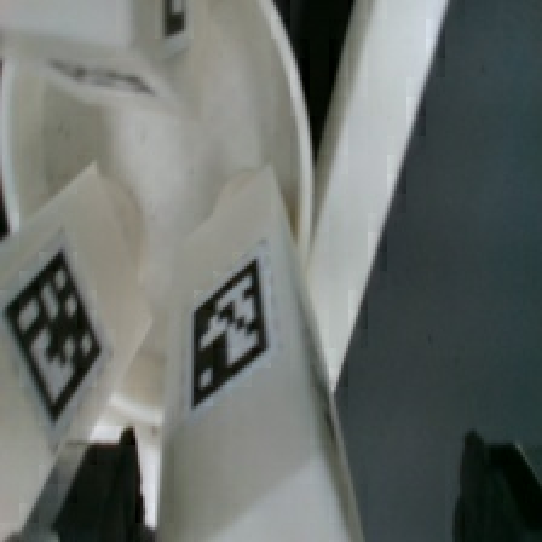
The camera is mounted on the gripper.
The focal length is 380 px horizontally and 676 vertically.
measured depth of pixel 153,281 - 0.158 metres
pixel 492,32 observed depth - 0.146 metres
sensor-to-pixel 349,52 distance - 0.133 metres
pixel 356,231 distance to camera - 0.129 metres
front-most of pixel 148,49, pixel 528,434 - Pixel 148,49
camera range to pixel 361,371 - 0.174 metres
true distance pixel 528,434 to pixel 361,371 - 0.084 metres
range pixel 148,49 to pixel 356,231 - 0.080 metres
